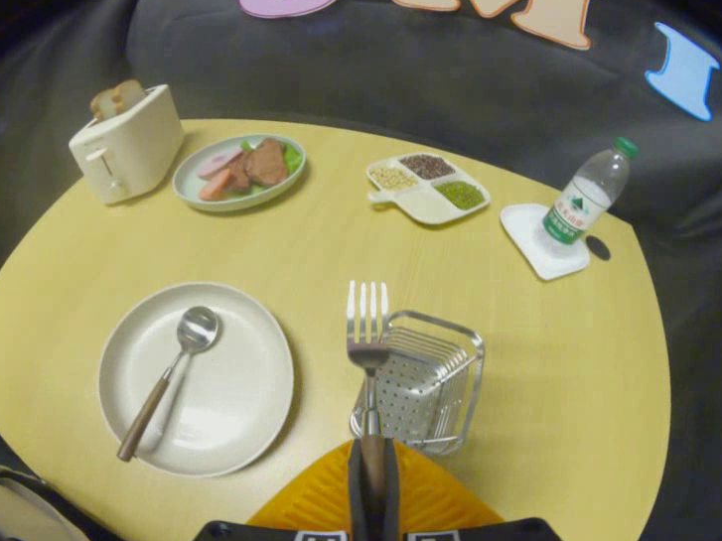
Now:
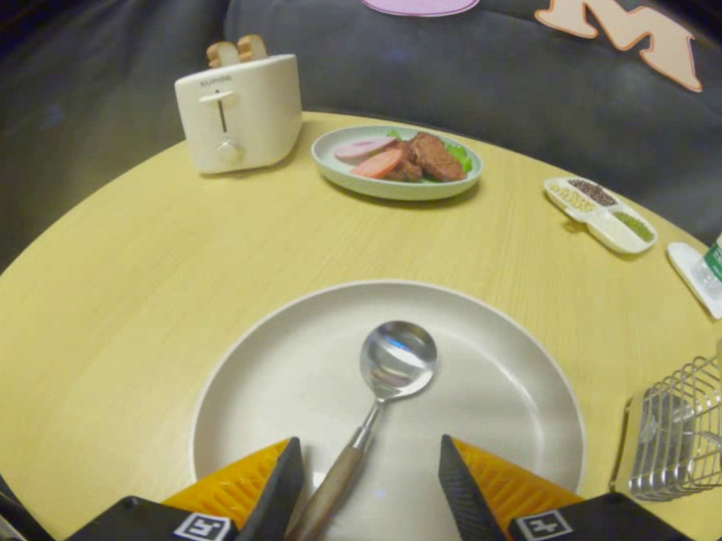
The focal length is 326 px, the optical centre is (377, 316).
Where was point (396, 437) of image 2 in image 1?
[196, 373]
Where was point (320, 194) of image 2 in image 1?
[179, 211]
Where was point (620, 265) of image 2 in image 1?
[423, 236]
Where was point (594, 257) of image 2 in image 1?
[394, 232]
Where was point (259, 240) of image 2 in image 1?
[138, 257]
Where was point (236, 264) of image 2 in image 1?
[124, 277]
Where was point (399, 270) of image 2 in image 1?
[215, 269]
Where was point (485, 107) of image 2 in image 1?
[347, 94]
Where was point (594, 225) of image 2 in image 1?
[399, 203]
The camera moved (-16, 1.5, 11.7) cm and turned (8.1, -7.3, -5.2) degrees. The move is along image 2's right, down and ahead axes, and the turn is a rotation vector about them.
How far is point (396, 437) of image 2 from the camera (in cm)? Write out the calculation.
Match in image 1: (196, 373)
Lens distortion: too large to triangulate
Estimated depth ≈ 17.2 cm
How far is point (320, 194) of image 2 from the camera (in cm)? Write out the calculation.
Match in image 1: (179, 211)
Lens distortion: too large to triangulate
Estimated depth ≈ 33.6 cm
